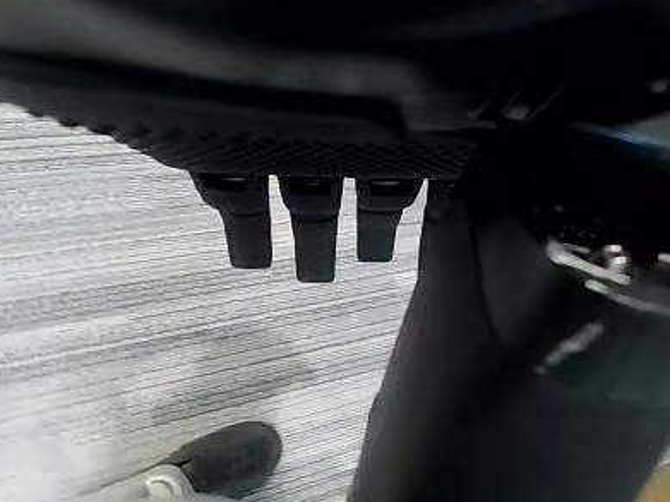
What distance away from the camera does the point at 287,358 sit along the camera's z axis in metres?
0.560

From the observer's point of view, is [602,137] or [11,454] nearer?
[602,137]

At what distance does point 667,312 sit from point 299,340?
536mm

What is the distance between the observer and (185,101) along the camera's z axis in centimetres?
6.1

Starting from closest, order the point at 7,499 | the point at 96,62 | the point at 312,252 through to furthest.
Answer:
the point at 96,62
the point at 312,252
the point at 7,499

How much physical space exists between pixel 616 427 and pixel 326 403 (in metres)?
0.532

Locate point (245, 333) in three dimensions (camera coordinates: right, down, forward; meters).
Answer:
(-0.094, 0.088, 0.556)

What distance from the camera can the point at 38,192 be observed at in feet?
1.803

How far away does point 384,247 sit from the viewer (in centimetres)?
15.4

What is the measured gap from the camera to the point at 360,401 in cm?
56.6

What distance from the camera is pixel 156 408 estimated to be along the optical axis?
52.3 centimetres

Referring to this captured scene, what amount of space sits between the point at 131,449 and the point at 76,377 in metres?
0.088

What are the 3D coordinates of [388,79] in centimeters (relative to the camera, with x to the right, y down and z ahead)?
(0.6, -1.8, 5.5)

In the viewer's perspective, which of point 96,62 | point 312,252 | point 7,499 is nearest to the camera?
point 96,62

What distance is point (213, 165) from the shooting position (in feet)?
0.274

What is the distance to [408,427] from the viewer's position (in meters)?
0.059

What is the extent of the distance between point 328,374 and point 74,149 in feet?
1.166

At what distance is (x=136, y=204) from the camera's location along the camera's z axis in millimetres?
566

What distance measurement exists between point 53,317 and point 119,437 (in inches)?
5.24

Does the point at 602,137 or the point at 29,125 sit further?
the point at 29,125

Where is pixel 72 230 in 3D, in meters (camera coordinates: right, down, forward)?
(-0.264, -0.020, 0.547)

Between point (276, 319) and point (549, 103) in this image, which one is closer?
point (549, 103)
